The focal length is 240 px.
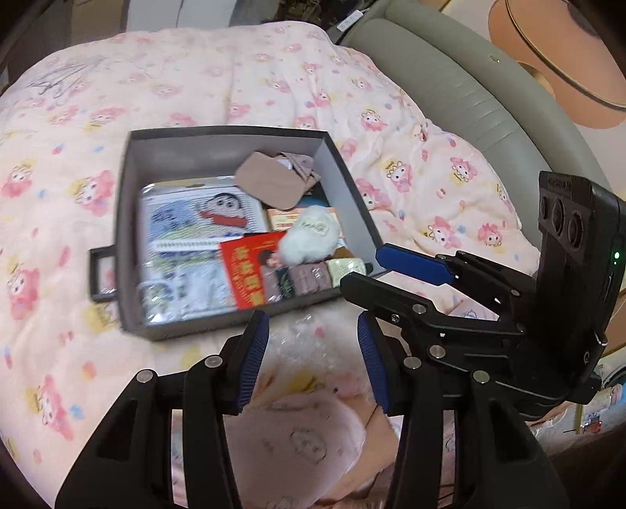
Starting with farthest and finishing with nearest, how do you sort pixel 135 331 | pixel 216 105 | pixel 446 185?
1. pixel 446 185
2. pixel 216 105
3. pixel 135 331

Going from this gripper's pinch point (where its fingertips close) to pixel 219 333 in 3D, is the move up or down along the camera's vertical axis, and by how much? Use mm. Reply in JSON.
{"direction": "down", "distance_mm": 55}

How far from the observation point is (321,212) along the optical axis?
0.302m

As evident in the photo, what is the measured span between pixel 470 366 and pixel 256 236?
0.261 meters

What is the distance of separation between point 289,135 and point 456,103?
0.763 meters

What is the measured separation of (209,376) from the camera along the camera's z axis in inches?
2.67

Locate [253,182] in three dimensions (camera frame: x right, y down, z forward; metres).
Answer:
(-0.079, -0.100, 0.314)

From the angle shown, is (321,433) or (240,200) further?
(240,200)

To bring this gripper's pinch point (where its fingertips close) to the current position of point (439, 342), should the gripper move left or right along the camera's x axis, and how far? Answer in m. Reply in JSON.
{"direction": "right", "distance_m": 0.056}

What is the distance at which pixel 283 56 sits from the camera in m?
0.619

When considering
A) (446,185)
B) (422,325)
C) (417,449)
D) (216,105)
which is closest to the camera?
(417,449)

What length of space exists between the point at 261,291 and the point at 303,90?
584 mm

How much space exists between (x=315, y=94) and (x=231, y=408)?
0.707 meters

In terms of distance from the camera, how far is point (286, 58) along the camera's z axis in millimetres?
615

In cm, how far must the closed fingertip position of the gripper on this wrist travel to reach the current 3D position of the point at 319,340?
18.4

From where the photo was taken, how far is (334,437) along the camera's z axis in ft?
0.736

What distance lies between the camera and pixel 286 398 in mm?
251

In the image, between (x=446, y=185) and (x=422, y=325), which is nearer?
(x=422, y=325)

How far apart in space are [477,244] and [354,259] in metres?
0.346

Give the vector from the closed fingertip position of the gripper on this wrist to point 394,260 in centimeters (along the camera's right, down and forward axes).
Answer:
(5.5, -3.2, 2.2)

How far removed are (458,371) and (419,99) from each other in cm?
100.8

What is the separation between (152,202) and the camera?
255 mm

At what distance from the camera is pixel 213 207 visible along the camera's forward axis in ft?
0.940

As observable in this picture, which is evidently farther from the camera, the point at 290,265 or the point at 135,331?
the point at 290,265

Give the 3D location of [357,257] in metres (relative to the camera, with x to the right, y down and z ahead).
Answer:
(0.063, 0.002, 0.322)

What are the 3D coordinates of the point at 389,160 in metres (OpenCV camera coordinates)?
(0.183, -0.222, 0.508)

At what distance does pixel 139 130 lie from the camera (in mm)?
212
